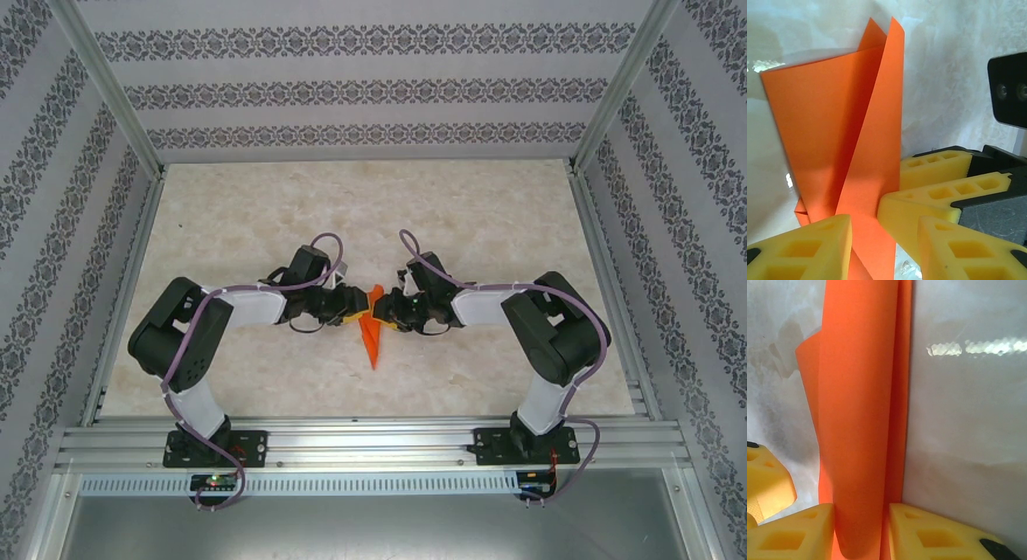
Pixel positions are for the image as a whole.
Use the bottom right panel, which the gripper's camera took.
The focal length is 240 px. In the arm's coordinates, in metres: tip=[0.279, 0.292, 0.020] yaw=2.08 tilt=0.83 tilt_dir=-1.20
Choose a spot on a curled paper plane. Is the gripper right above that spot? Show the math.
Curled paper plane: at (860, 429)
Where the gripper would land: (861, 514)
Error right in the picture ≈ 0.003 m
Error up in the picture ≈ 0.038 m
Picture right, in the arm's axes = (cos(yaw), sin(yaw)) = (cos(2.08), sin(2.08)) = (-0.487, 0.873)
Picture up, in the arm's axes = (-sin(yaw), cos(yaw)) = (-0.873, -0.487)
Move = error right * picture right + error up * picture up = 0.003 * (-0.487, 0.873) + 0.038 * (-0.873, -0.487) = (-0.035, -0.016) m
Goal = tip + move = (0.279, 0.292) + (-0.035, -0.016) = (0.244, 0.276) m
Length of the move = sqrt((-0.035)^2 + (-0.016)^2) = 0.038 m
Lined up (within 0.02 m)? 0.038 >= 0.02, so no
